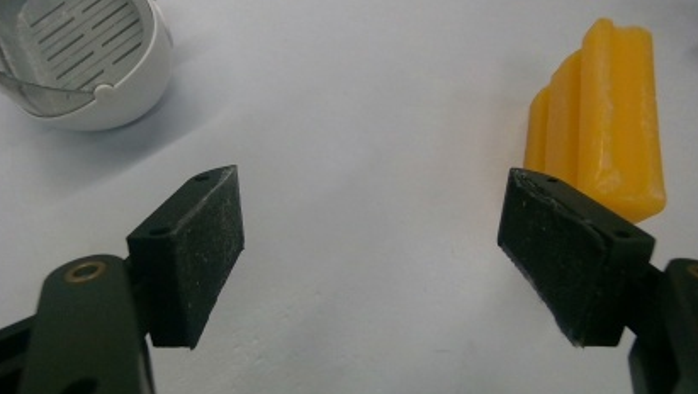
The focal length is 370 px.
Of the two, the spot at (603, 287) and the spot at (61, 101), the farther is the spot at (61, 101).
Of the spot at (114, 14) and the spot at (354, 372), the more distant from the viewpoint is the spot at (114, 14).
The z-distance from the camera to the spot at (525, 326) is 189 mm.
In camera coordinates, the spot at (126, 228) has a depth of 199 mm.
